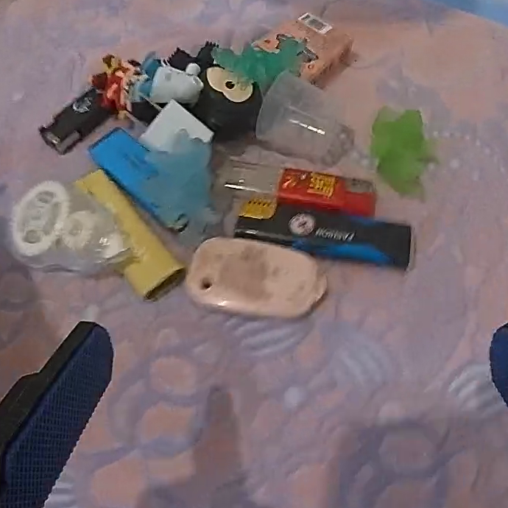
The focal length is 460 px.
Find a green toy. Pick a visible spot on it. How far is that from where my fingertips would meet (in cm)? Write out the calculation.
Where the fingertips would meet: pixel (300, 319), depth ≈ 12.9 cm
Green toy: pixel (403, 146), depth ≈ 22.9 cm
Ahead = object depth - fingertip depth = 22.9 - 12.9 = 10.0 cm
Right of the fingertips ≈ 5.4 cm
Down from the fingertips ≈ -6.1 cm
Distance = √(ahead² + right² + down²) = √(10.0² + 5.4² + (-6.1)²) = 12.9 cm
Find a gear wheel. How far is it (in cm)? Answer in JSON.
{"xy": [43, 219], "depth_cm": 19.7}
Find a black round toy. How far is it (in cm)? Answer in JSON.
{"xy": [230, 101], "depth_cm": 22.8}
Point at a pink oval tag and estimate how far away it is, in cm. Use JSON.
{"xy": [256, 282], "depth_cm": 18.8}
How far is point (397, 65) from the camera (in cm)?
29.2
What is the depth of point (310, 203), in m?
0.214
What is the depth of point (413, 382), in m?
0.170
